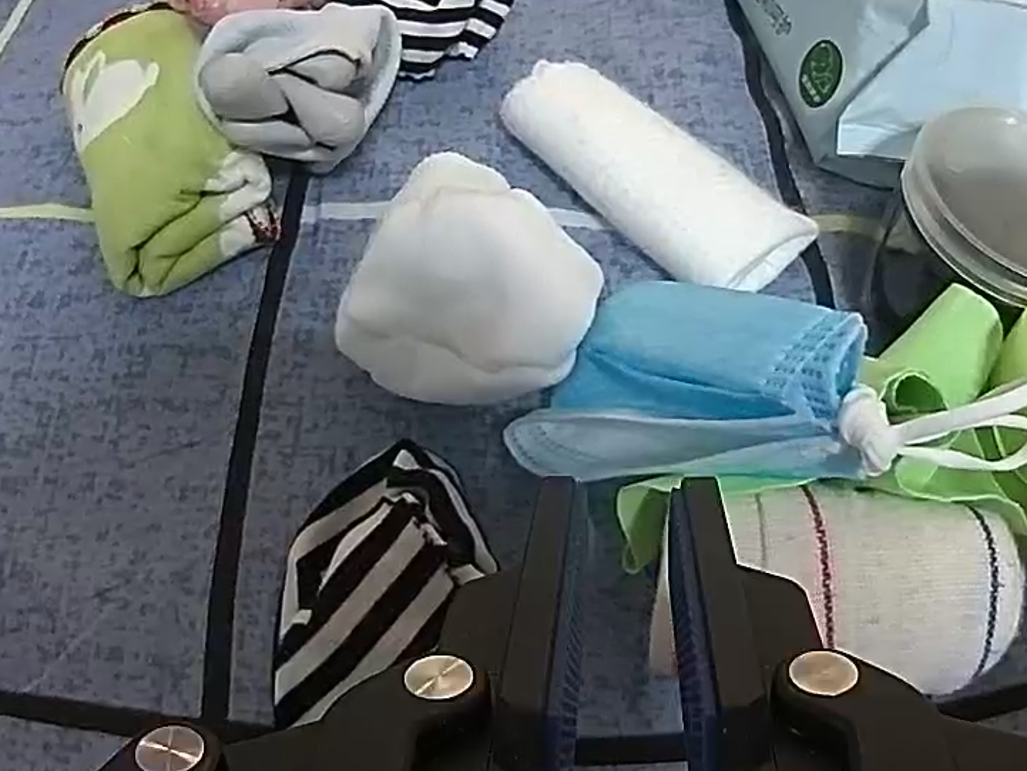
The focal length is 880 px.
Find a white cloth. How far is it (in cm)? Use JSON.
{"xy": [667, 191], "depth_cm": 25.8}
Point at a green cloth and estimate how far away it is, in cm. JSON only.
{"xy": [177, 191], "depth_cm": 22.5}
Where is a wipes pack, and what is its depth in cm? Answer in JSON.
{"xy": [889, 17], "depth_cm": 26.7}
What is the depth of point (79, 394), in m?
0.212
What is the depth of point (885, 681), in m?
0.077
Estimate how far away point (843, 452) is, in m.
0.161
